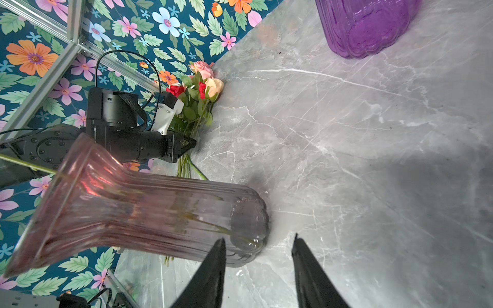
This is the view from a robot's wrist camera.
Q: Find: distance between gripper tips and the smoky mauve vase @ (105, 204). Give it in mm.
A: ~117 millimetres.
